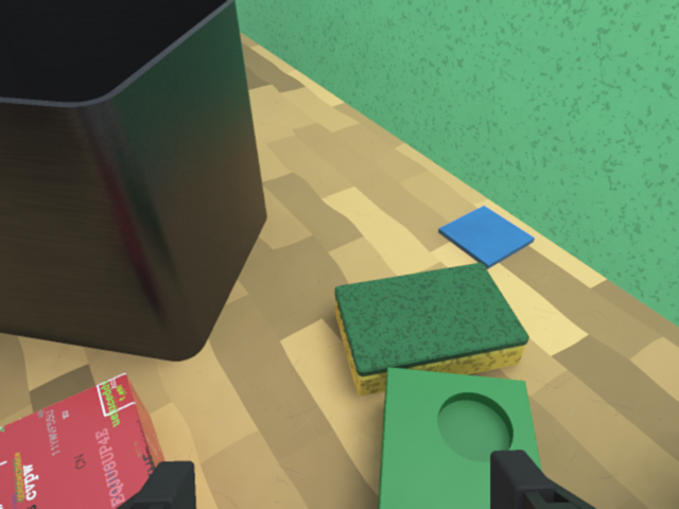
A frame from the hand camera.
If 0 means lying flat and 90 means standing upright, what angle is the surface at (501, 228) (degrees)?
0
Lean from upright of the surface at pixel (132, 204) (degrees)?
0
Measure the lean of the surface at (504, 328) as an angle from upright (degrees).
90
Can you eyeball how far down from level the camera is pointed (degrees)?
43
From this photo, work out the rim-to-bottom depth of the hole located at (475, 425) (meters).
0.007
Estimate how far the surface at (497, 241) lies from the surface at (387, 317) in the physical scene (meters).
0.124
